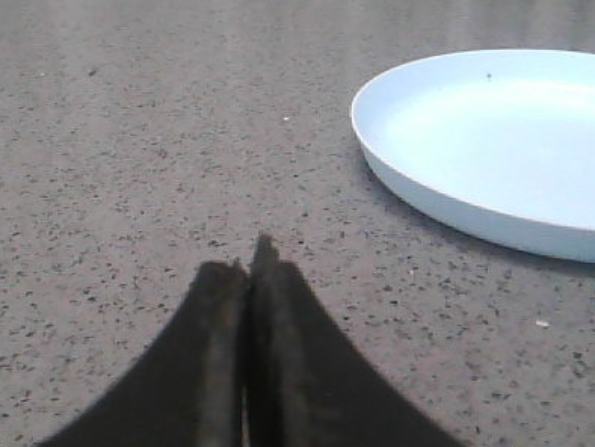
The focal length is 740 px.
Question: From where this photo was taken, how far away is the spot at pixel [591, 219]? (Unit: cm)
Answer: 29.3 centimeters

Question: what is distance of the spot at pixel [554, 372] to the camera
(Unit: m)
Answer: 0.224 meters

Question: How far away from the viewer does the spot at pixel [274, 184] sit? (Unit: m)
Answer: 0.316 meters

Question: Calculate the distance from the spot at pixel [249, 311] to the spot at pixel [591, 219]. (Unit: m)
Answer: 0.218 meters

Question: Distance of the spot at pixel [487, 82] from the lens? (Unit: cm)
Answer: 40.0 centimeters

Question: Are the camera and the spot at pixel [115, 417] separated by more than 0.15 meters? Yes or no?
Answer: No

